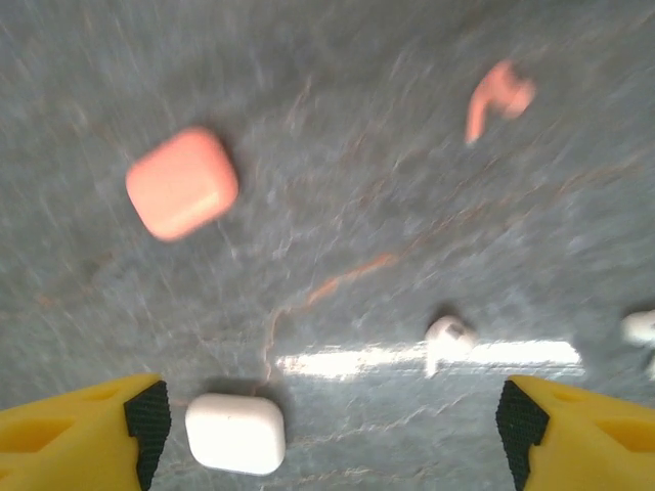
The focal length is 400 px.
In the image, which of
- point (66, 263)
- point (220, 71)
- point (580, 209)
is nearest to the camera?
point (580, 209)

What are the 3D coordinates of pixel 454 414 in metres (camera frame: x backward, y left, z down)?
(-0.209, -0.065, 0.091)

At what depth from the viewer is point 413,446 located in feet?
0.71

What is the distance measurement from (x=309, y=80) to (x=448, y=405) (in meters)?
0.18

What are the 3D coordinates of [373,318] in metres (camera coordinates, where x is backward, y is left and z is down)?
(-0.211, -0.022, 0.040)

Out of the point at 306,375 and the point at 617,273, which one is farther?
the point at 306,375

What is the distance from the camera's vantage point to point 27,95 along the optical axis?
0.24 m

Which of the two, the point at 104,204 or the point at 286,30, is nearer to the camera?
the point at 286,30

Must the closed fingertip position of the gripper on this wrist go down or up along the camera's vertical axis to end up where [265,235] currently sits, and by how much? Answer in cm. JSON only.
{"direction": "up", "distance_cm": 3.9}

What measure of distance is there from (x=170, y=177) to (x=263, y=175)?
47 millimetres

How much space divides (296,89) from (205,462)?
0.22m

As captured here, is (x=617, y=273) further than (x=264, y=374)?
No

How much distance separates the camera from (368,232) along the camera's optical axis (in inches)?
7.99

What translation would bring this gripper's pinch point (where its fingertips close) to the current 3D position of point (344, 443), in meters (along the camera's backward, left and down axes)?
(-0.135, -0.007, 0.080)

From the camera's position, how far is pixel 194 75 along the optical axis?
0.21 metres

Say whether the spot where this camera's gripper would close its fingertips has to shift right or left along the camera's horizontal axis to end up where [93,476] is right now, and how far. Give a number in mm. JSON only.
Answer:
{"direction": "left", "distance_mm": 40}

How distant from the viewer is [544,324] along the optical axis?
18.9 cm

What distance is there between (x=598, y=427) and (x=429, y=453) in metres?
0.17

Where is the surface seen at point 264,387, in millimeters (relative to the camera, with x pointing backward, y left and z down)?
(-235, 40, 86)

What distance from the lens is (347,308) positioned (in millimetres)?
213

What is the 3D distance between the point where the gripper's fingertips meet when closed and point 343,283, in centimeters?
11.9

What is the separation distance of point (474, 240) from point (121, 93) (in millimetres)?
208

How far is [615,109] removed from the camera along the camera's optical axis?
16.7 centimetres

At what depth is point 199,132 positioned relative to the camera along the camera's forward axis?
201 mm

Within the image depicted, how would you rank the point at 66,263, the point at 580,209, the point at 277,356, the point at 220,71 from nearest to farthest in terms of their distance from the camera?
the point at 580,209, the point at 220,71, the point at 277,356, the point at 66,263

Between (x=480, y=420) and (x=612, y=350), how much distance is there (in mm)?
71

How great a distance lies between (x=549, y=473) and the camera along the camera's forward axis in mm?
73
